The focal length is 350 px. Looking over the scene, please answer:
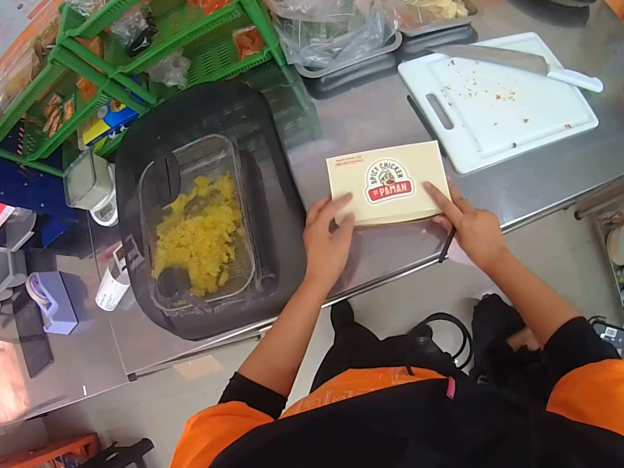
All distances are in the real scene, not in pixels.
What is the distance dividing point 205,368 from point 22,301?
28.99 inches

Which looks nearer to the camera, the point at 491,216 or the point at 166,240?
the point at 491,216

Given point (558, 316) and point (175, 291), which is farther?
point (175, 291)

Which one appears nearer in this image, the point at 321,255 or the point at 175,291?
the point at 321,255

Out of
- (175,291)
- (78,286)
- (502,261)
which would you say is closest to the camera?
(502,261)

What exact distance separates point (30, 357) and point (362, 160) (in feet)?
3.387

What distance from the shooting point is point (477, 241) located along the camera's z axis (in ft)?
1.483

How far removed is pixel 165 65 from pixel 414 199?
0.554 metres

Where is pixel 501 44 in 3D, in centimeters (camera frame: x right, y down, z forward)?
(37.9, -40.4, 55.4)

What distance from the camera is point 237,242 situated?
0.593 meters

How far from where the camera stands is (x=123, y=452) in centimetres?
150.6

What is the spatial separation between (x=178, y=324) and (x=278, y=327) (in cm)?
28.3

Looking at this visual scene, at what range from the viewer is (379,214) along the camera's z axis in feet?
1.635

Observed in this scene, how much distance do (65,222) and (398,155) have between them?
79.6 cm

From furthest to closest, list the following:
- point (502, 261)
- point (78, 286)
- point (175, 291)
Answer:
point (78, 286), point (175, 291), point (502, 261)

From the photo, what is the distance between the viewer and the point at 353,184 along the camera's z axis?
1.694 feet

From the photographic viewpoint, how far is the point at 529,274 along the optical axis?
1.315 feet

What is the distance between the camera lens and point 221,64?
2.301 ft

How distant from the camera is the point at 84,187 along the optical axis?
0.635 metres

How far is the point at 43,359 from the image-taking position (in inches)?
27.87

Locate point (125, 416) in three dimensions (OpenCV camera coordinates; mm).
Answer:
(-1203, 1110, 1741)

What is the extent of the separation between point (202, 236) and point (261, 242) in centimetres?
12.2

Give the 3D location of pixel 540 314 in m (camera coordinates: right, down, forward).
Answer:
(0.289, 0.093, 0.360)
